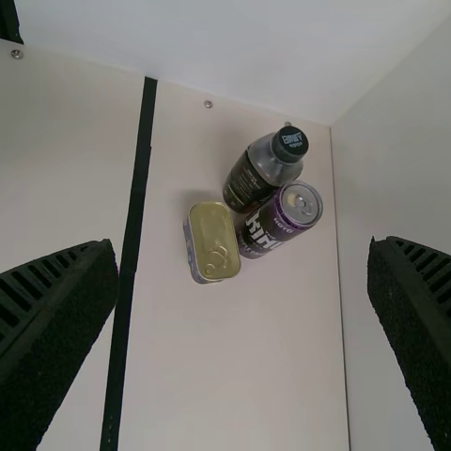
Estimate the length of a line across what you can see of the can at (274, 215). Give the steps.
Physical size ≈ 5.1 cm
Edge pixels: (267, 201), (288, 240)
Size in the image = sqrt((288 - 267)^2 + (240 - 201)^2) = 44 px
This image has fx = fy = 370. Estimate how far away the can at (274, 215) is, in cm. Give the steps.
Distance from the camera = focal length * physical size / size in the image = 370 * 5.1 / 44 = 42.9 cm
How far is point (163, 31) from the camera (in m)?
0.473
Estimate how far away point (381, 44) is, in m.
0.496
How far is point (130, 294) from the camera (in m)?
0.445
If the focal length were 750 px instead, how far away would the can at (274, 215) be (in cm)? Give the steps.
Distance from the camera = focal length * physical size / size in the image = 750 * 5.1 / 44 = 86.9 cm
